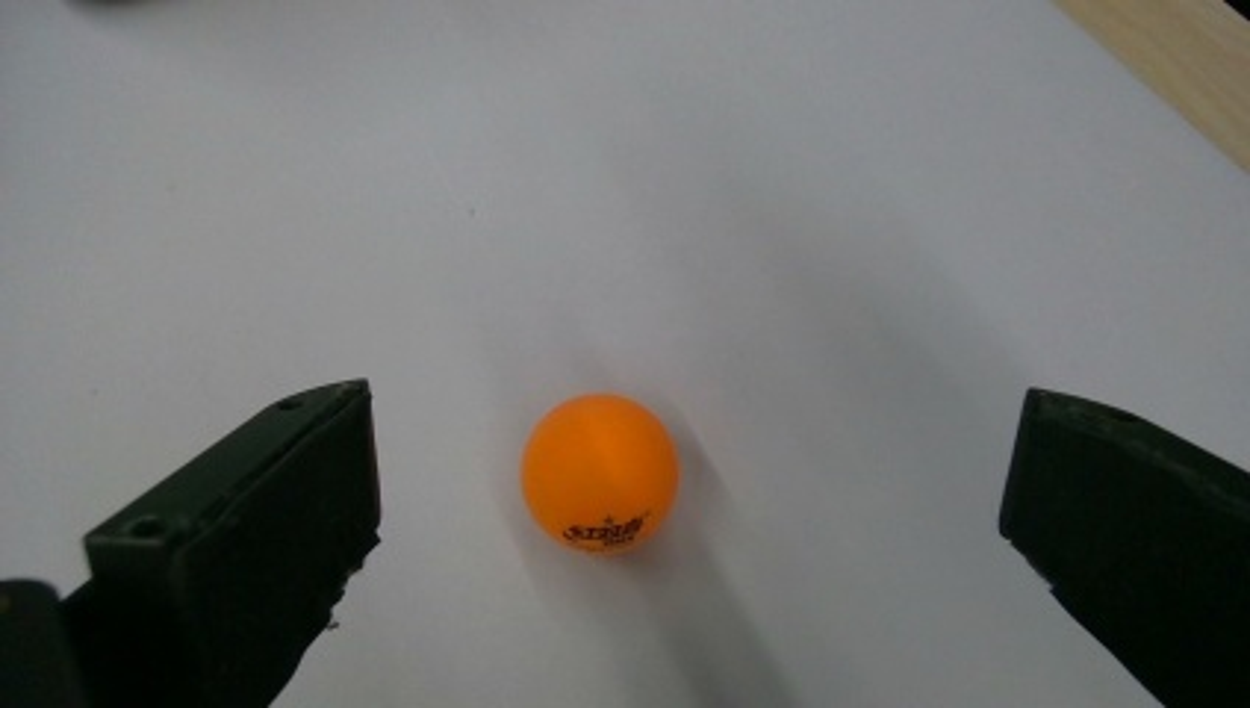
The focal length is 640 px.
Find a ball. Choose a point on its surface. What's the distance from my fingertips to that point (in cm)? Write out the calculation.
Where the fingertips would meet: pixel (674, 391), depth ~ 11.2 cm
Ball: pixel (599, 476), depth ~ 14.8 cm
Forward = object depth - fingertip depth = 14.8 - 11.2 = 3.6 cm
Right of the fingertips ~ -1.4 cm
Down from the fingertips ~ 2.2 cm
Distance = sqrt(forward**2 + right**2 + down**2) = sqrt(3.6**2 + (-1.4)**2 + 2.2**2) = 4.4 cm
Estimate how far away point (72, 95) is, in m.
0.234
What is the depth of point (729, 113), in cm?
23.4
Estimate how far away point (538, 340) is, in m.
0.200
